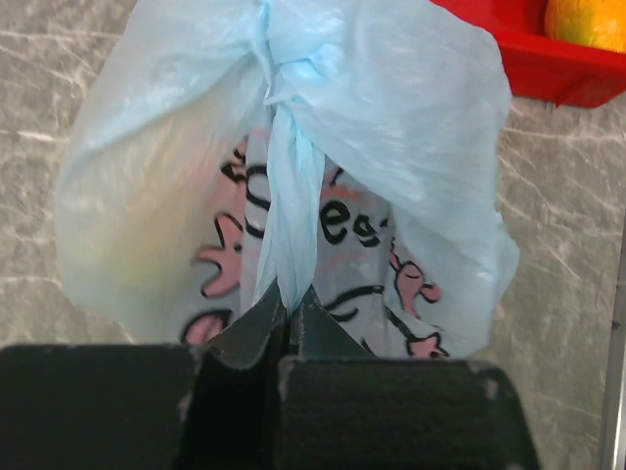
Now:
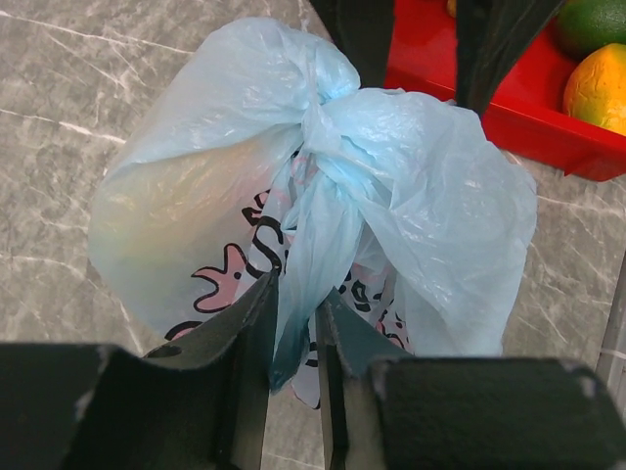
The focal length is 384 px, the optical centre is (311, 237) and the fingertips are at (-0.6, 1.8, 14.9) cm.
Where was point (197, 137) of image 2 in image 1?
[156, 98]
